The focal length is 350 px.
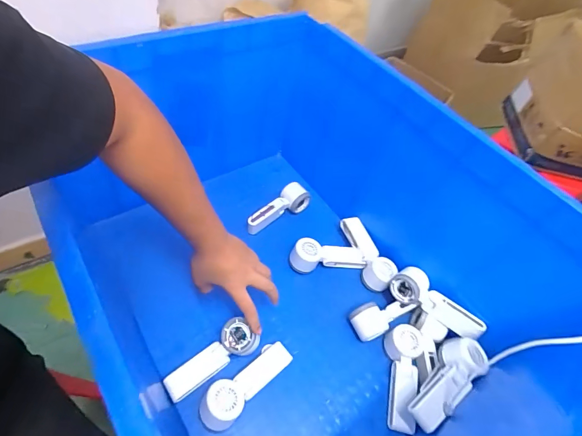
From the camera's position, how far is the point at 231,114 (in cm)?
79.6

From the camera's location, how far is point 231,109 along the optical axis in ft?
2.570

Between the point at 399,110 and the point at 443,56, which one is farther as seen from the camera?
the point at 443,56

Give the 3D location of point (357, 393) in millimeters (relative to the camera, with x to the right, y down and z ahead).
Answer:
(113, 303, 611)

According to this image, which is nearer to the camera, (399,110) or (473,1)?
(399,110)

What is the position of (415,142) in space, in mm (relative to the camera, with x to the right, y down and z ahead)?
(223, -137, 630)

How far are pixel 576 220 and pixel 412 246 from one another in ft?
1.045

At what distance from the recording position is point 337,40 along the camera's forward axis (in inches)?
23.85

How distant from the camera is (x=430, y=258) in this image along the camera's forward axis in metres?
0.709

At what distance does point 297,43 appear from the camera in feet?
2.123

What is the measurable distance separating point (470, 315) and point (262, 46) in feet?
2.026

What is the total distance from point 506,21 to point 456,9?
0.705 ft

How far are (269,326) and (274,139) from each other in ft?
1.532

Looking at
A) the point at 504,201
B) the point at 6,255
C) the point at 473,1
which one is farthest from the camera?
the point at 473,1

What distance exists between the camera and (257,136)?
876mm

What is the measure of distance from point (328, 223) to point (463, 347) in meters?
0.359

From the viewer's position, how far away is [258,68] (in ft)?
2.261

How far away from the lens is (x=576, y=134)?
833 mm

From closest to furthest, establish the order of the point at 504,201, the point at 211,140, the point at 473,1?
the point at 504,201 < the point at 211,140 < the point at 473,1

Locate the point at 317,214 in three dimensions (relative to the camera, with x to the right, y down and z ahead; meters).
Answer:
(0.061, -0.008, 0.820)

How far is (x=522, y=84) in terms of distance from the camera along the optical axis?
1.007 meters

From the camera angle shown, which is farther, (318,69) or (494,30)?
(494,30)

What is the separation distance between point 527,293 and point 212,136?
0.695 metres
